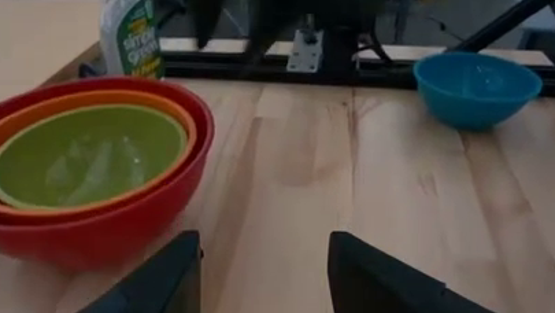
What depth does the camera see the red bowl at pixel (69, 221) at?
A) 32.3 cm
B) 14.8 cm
A
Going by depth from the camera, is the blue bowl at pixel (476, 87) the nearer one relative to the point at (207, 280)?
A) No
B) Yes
A
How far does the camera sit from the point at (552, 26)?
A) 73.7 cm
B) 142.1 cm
B
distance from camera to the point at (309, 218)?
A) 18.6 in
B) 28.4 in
A
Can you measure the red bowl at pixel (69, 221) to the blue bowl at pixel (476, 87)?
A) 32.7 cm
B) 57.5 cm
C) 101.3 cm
B
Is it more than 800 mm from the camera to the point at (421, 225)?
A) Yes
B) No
B
